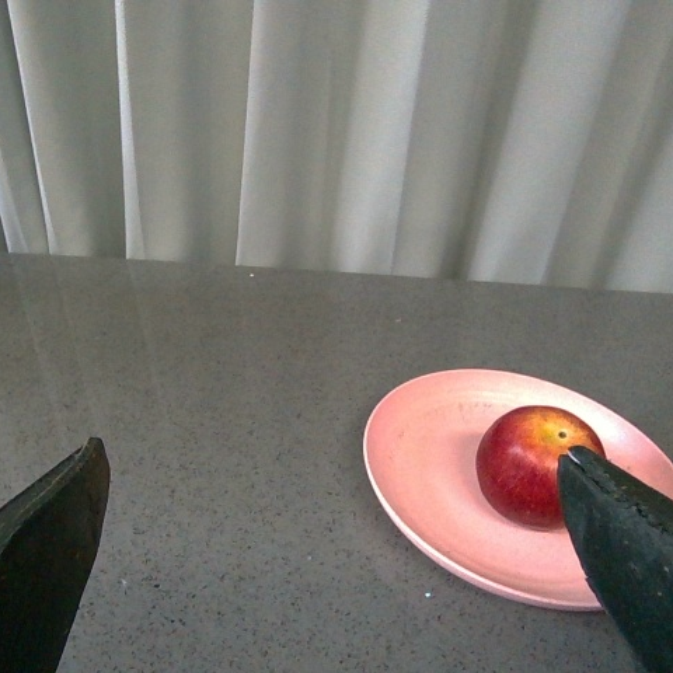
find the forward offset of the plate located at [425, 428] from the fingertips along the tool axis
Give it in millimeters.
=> Along the tool axis, the plate sits beyond the tool tip by 292 millimetres.
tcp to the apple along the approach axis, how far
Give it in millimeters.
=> Along where the gripper points, the separation between its tips and the apple is 202 millimetres.
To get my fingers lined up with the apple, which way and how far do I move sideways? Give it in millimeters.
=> The left-right offset of the apple with respect to the end effector is 150 millimetres right.
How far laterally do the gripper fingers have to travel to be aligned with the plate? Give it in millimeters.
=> Lining my fingers up with the plate takes a sideways move of 116 millimetres right.
